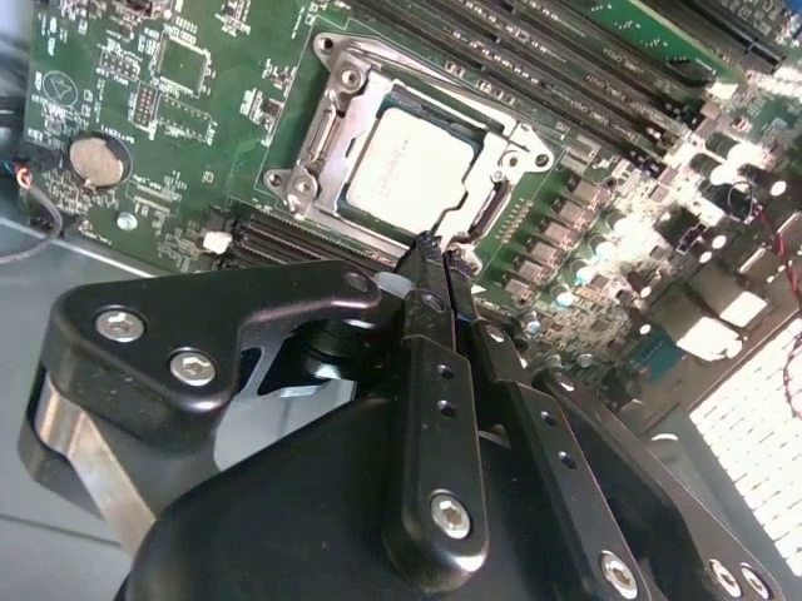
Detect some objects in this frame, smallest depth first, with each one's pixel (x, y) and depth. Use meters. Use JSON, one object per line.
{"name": "black memory slot", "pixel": [722, 31], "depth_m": 0.170}
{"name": "black memory slot", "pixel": [545, 50], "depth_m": 0.178}
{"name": "black memory slot", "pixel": [473, 54], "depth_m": 0.179}
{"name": "black memory slot", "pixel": [514, 55], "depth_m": 0.179}
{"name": "black memory slot", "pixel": [663, 92], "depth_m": 0.185}
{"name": "green motherboard", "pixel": [168, 123], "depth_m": 0.192}
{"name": "red wire", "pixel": [780, 243], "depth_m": 0.203}
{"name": "black memory slot", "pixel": [247, 253], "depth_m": 0.218}

